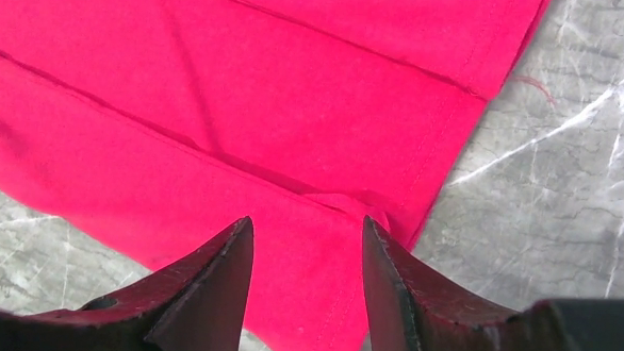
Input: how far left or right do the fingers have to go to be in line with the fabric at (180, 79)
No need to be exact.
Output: Left by 8 centimeters
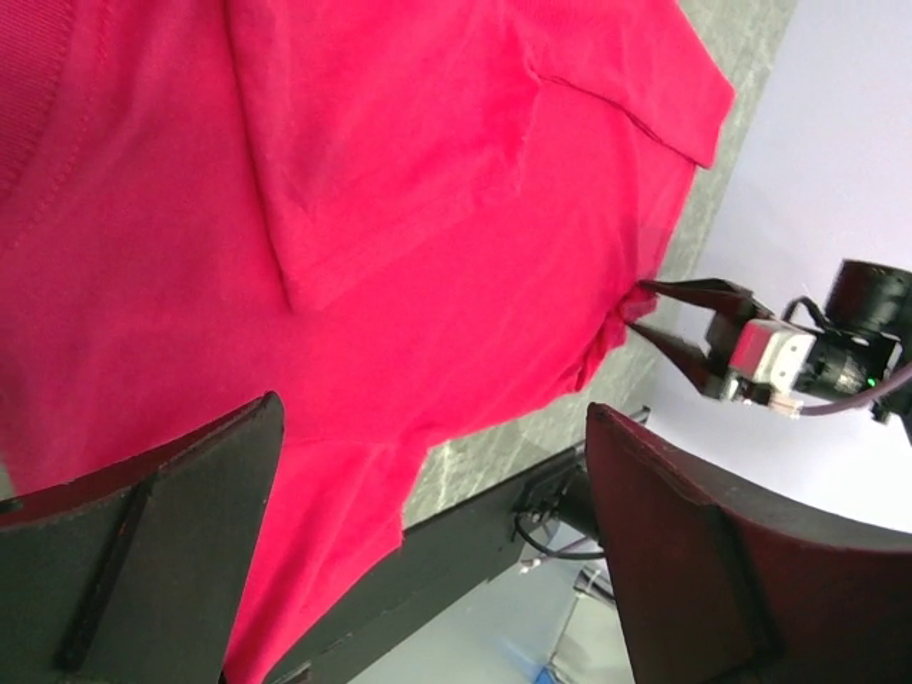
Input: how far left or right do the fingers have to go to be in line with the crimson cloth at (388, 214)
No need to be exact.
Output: Left by 3 centimeters
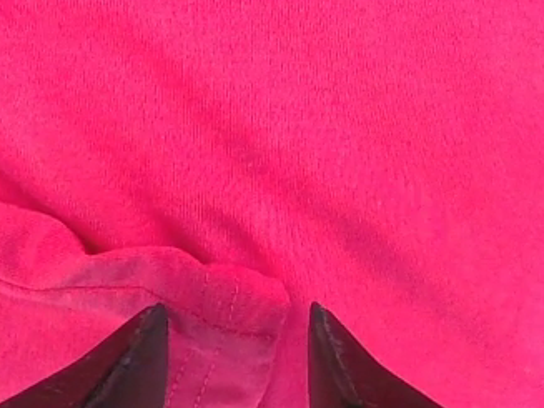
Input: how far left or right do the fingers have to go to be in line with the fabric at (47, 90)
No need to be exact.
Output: Left by 4 centimeters
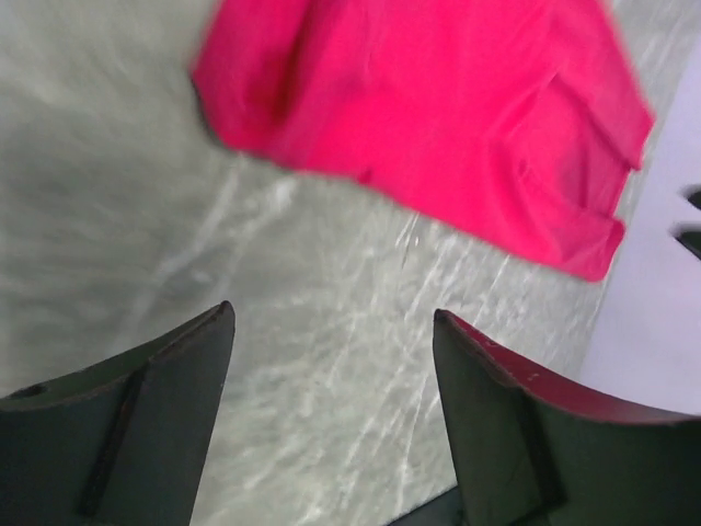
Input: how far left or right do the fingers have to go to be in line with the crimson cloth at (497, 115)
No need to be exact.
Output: Right by 11 centimeters
